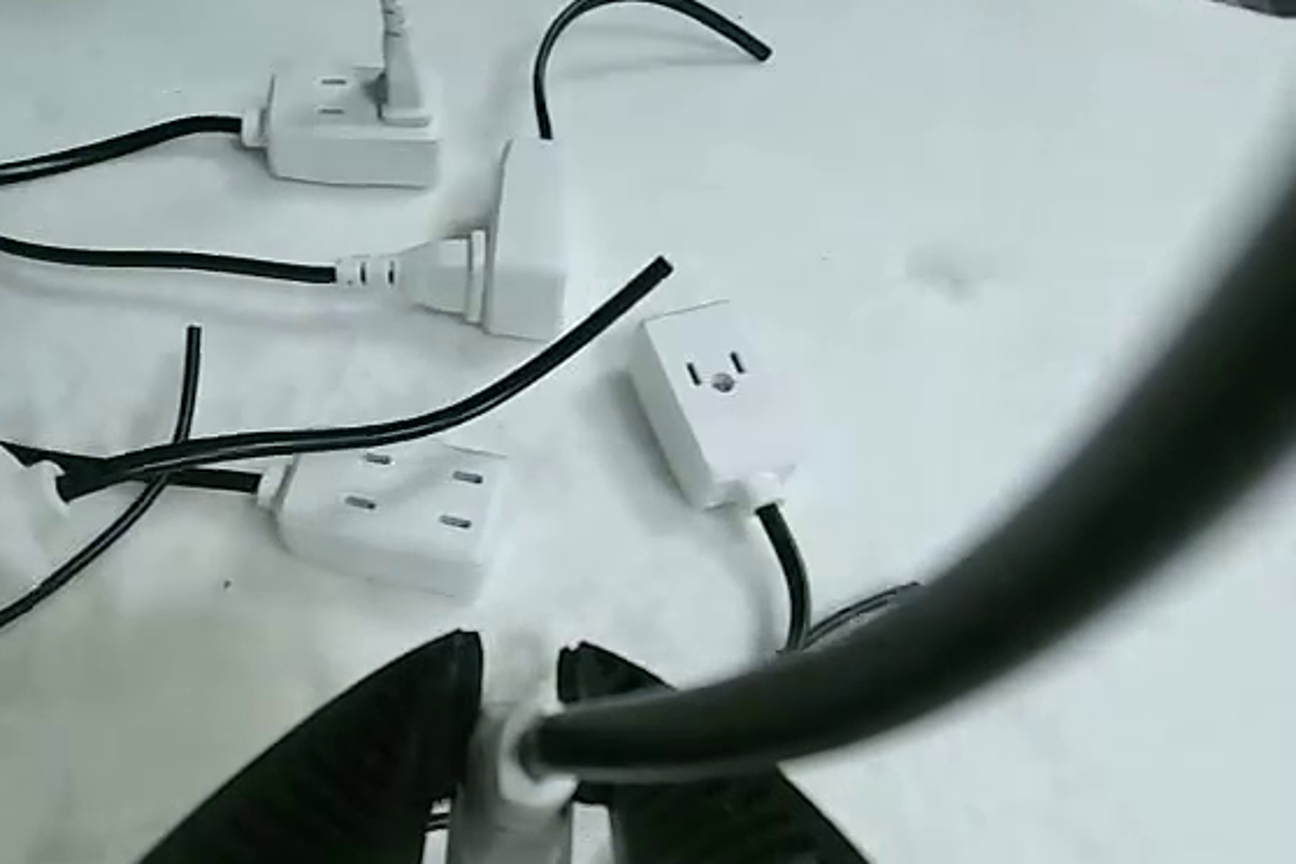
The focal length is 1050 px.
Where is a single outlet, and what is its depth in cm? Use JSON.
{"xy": [716, 396], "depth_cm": 25.8}
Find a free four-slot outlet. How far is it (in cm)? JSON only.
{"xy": [389, 516], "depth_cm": 23.3}
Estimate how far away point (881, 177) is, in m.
0.331
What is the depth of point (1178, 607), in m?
0.265
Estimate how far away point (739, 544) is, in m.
0.261
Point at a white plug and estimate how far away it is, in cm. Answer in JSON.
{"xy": [509, 841], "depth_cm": 12.0}
